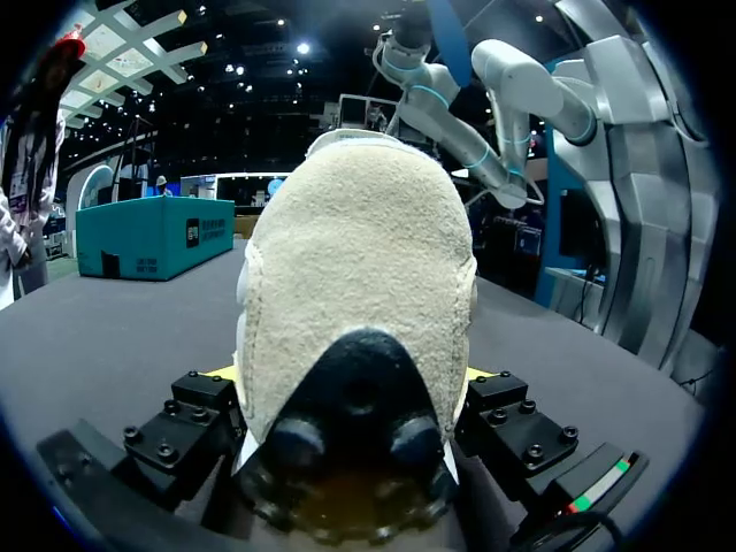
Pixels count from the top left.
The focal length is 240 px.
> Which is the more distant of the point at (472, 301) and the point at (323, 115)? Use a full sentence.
Between the point at (472, 301) and the point at (323, 115), the object deeper in the scene is the point at (323, 115).
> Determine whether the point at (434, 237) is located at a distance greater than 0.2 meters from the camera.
no
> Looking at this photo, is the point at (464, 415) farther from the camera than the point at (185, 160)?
no
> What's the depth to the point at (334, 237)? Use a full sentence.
The point at (334, 237) appears at a camera distance of 0.060 meters.
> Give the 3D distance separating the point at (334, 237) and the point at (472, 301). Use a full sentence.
Taking depth into account, the point at (334, 237) and the point at (472, 301) are 0.043 meters apart.
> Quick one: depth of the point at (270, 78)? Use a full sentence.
Relative to the camera, the point at (270, 78) sits at a depth of 3.446 meters.
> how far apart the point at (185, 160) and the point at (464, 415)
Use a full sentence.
The straight-line distance between the point at (185, 160) and the point at (464, 415) is 6.708 meters.
